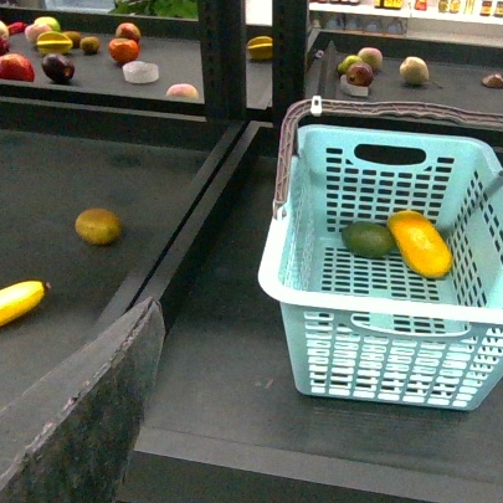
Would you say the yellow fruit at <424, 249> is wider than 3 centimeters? Yes.
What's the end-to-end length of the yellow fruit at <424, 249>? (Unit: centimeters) 11.9 centimeters.
